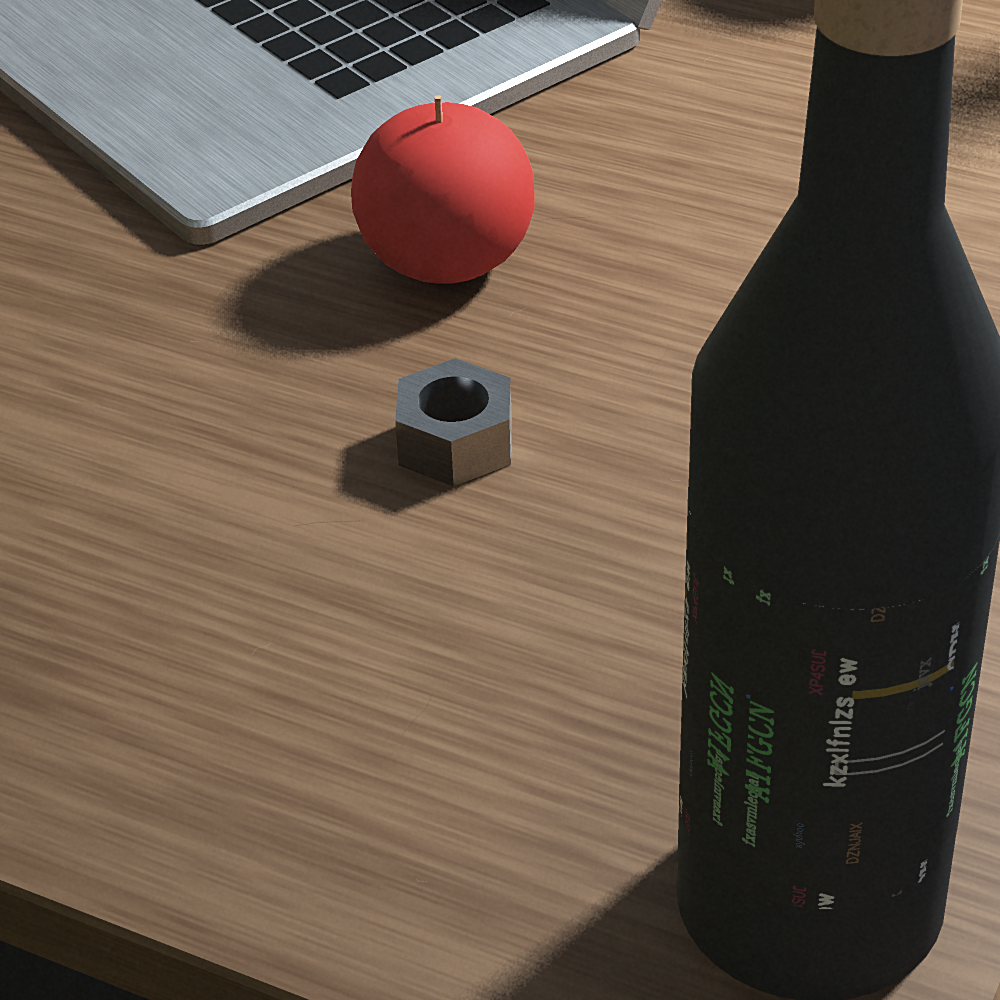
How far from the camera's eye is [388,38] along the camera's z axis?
1.018 m

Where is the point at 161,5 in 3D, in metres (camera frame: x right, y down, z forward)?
(-0.145, -0.212, 1.045)

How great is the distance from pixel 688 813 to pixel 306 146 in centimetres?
40.0

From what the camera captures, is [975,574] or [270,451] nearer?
[975,574]

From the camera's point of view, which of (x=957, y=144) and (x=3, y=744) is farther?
(x=957, y=144)

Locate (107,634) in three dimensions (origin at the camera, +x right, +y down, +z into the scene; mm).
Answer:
(-125, 43, 779)

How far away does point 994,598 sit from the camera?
2.557 feet

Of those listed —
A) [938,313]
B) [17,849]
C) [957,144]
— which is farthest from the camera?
[957,144]

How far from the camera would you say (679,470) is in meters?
0.830

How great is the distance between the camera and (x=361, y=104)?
98.3 cm

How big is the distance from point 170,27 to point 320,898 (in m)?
0.466

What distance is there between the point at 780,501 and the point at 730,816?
0.115 meters

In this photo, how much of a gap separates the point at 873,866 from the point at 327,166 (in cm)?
42.6

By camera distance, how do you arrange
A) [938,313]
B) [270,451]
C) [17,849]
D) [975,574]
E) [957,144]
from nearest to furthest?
[938,313], [975,574], [17,849], [270,451], [957,144]

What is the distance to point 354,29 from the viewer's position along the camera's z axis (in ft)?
3.365

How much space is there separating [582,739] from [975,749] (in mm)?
118

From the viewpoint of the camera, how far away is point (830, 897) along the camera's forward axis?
25.02 inches

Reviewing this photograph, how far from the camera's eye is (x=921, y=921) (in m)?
0.659

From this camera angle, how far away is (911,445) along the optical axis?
0.538 m

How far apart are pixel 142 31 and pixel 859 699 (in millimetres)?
560

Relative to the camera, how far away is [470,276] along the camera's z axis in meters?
0.894

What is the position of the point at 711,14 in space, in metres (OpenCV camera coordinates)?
(0.091, -0.209, 1.049)
